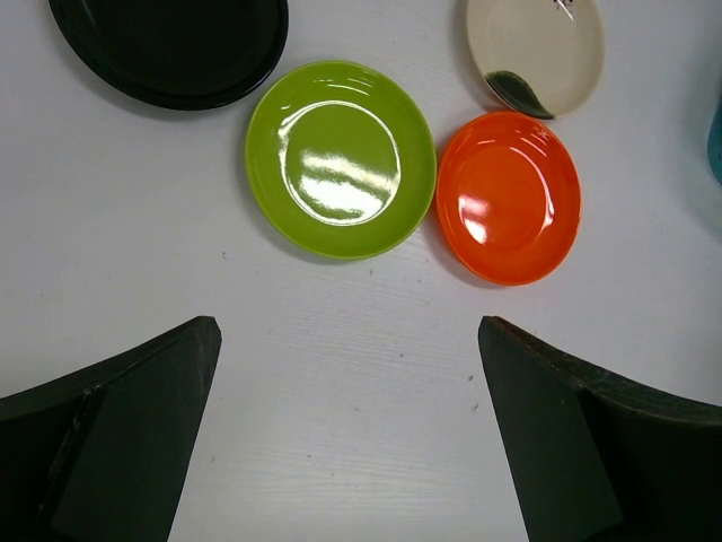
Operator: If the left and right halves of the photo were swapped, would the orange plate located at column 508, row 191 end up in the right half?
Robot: No
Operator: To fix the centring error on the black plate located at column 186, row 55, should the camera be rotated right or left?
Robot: Left
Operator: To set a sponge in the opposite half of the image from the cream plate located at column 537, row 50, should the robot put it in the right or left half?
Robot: Left
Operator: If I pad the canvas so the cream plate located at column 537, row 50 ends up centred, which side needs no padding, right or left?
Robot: Left
